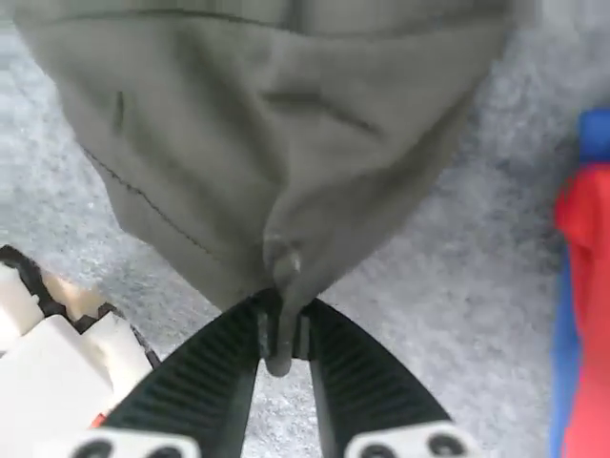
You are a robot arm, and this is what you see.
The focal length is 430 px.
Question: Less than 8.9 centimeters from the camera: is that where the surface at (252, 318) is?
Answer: no

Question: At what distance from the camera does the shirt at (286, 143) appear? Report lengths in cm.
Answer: about 11.8 centimeters

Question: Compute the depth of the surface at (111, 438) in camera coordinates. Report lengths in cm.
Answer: about 7.2 centimeters

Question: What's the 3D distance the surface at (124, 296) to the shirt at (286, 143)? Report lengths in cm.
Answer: about 11.1 centimeters

